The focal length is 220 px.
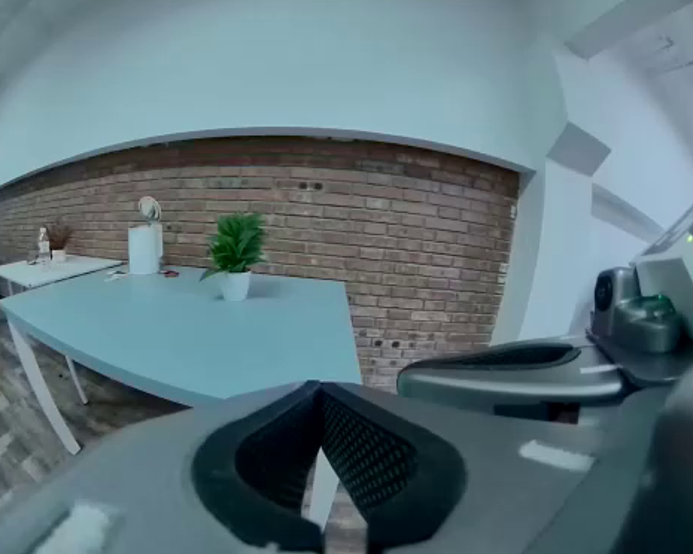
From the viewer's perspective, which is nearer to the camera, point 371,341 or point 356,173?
point 356,173

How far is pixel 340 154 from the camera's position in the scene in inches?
37.05

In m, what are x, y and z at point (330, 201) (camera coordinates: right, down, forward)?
(-0.069, -0.340, 0.983)

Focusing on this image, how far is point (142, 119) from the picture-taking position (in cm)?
68.8

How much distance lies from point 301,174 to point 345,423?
102.8 cm

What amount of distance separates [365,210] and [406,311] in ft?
1.744

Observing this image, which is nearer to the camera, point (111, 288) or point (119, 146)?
point (111, 288)

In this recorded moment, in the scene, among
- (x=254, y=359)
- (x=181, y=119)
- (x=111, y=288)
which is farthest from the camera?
(x=181, y=119)

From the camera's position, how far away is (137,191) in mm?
875

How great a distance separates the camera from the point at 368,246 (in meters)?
1.038

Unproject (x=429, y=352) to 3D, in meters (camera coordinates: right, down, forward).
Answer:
(0.459, 0.407, 1.181)

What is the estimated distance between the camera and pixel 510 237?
42.51 inches

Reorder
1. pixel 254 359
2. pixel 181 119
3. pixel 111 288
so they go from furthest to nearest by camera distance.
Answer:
pixel 181 119
pixel 111 288
pixel 254 359

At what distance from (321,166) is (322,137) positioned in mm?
134

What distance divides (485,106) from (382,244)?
820mm

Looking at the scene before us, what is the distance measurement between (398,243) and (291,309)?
619 millimetres

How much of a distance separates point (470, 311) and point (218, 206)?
4.566 feet

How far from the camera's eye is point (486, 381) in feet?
0.280

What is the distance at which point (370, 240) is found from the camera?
3.387 ft

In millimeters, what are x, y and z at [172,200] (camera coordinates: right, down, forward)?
(-879, -399, 910)

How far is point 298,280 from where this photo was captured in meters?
0.981

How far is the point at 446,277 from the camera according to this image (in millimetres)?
1097
